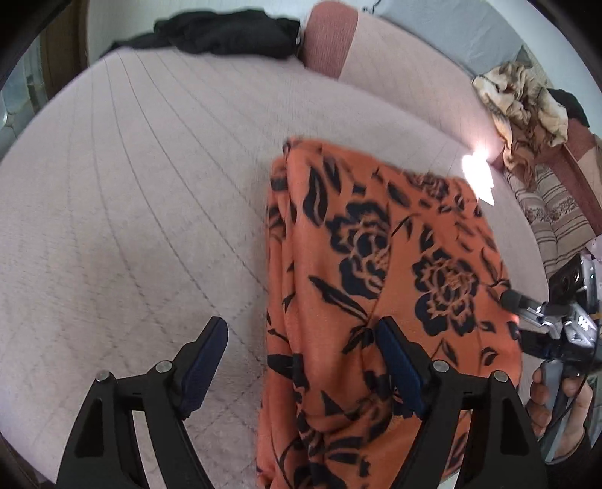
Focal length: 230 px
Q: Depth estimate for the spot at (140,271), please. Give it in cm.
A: Maybe 11.8 centimetres.
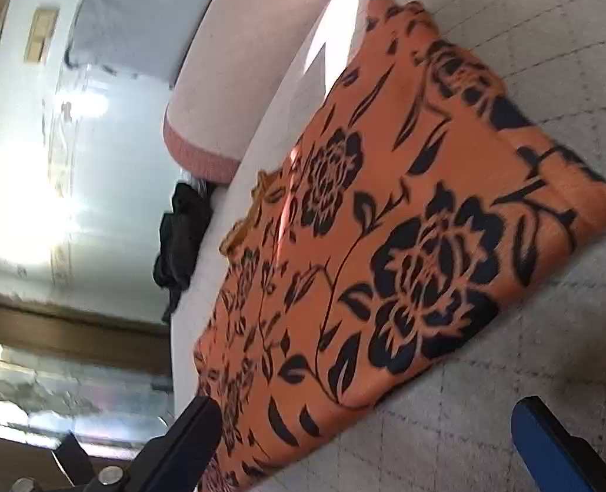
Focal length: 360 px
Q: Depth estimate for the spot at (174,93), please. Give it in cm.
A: Maybe 77.0 centimetres.
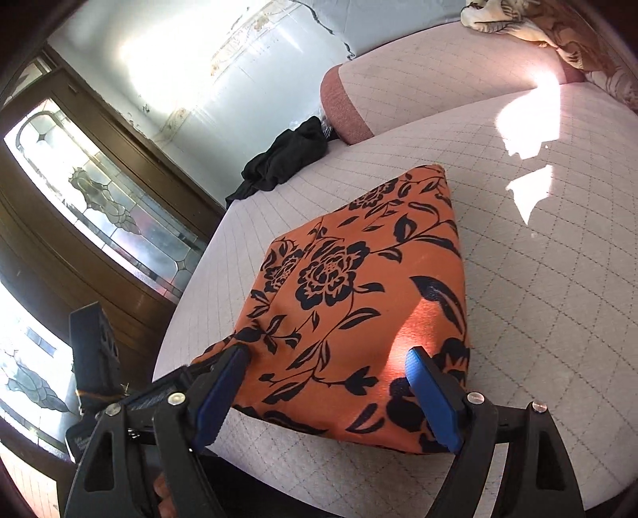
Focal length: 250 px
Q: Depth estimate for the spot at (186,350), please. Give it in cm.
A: Maybe 46.9 centimetres.
